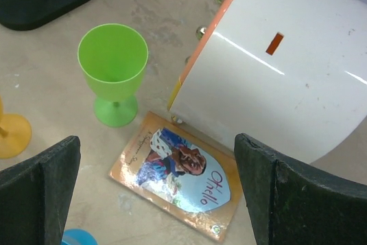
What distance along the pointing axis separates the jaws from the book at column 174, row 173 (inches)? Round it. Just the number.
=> 4
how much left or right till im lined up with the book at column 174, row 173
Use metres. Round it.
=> right by 0.03
